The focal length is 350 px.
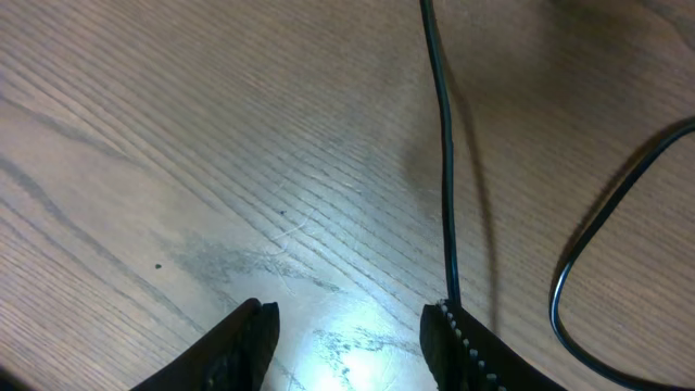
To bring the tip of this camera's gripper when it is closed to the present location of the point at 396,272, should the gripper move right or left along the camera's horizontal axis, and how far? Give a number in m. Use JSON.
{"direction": "right", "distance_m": 0.027}

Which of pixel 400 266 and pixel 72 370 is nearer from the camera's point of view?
pixel 400 266

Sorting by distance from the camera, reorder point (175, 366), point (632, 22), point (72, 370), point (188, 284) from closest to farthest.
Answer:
1. point (175, 366)
2. point (632, 22)
3. point (188, 284)
4. point (72, 370)

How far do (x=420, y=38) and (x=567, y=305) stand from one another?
6.18 inches

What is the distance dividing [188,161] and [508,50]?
186mm

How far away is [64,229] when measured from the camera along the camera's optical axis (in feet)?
0.772

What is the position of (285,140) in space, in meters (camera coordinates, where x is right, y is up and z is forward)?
(-0.037, 0.031, 0.198)

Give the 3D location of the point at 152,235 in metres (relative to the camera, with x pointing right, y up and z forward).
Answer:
(-0.126, -0.025, 0.223)

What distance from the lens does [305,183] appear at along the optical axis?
0.199 meters

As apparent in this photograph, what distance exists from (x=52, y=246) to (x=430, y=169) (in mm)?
256

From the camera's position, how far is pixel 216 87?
0.661 ft

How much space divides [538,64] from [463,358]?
154 millimetres

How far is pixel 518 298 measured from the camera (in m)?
0.186

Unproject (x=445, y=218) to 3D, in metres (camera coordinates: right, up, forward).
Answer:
(0.051, -0.012, 0.188)

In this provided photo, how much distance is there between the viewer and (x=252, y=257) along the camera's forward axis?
21.2 cm

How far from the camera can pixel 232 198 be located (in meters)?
0.209

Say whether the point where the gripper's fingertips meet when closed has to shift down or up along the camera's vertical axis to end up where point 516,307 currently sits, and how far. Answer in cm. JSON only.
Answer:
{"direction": "down", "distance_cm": 2.6}

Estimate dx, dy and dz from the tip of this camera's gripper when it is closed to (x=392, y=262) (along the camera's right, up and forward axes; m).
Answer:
(0.024, -0.003, 0.101)

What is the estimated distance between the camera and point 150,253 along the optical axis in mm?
225

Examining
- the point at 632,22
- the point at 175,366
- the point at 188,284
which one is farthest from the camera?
the point at 188,284

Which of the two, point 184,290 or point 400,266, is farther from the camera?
point 184,290

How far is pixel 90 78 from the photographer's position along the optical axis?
0.216 metres

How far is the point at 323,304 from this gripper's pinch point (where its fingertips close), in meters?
0.117

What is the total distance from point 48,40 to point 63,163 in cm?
7.6

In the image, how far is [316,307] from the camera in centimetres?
20.8

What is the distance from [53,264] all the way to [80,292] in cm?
2.7

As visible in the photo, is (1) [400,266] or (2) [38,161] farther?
(2) [38,161]
